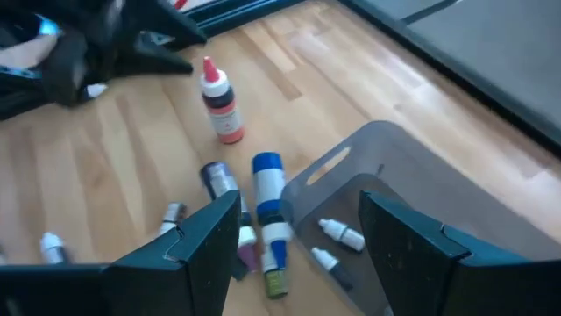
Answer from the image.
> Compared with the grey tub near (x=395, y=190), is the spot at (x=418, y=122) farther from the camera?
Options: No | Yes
Yes
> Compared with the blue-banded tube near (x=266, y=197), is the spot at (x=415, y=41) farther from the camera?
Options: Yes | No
Yes
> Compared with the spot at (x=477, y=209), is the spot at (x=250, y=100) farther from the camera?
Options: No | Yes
Yes
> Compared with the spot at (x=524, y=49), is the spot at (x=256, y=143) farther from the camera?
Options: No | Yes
No
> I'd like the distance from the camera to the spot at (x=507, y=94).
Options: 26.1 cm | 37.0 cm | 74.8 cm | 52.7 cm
37.0 cm
